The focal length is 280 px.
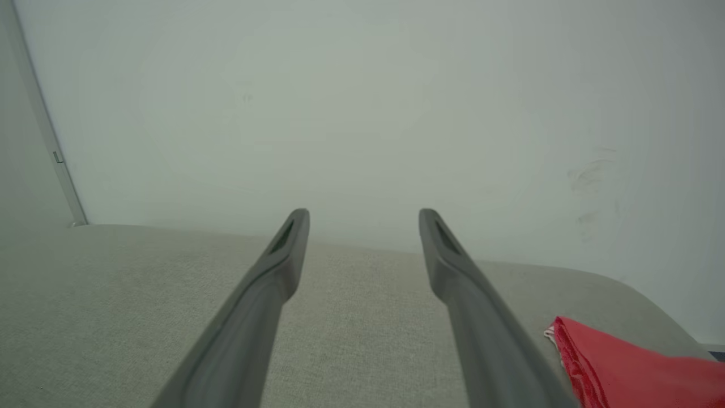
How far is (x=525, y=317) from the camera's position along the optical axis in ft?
1.07

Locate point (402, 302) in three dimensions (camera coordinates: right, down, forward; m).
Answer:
(0.051, 0.127, 0.341)

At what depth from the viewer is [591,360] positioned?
0.23 m

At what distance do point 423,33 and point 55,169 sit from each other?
1.09m

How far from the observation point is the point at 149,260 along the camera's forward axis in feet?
1.41

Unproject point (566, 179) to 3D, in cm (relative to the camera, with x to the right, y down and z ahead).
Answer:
(41.1, -4.1, 54.6)

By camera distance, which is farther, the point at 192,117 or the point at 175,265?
the point at 192,117

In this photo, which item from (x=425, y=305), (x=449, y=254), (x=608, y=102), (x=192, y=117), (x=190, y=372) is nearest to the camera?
(x=190, y=372)

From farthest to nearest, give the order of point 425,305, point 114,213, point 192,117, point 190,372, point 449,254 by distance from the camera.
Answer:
point 114,213 > point 192,117 > point 425,305 > point 449,254 > point 190,372

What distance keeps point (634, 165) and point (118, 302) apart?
34.18 inches

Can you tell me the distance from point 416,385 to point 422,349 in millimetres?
40

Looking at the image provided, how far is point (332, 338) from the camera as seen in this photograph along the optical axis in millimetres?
287

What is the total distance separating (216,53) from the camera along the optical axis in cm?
60.6

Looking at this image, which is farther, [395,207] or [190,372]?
[395,207]

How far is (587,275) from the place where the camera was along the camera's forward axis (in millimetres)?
433

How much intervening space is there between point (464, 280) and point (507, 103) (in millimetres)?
551

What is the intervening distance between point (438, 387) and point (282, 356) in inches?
5.79

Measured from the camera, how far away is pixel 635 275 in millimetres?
579

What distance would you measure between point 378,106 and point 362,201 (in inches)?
8.37

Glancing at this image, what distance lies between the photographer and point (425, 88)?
54.4cm

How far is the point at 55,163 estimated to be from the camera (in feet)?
2.58

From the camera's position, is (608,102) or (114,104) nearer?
(608,102)

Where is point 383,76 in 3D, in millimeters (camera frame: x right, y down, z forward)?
(44, -248, 552)
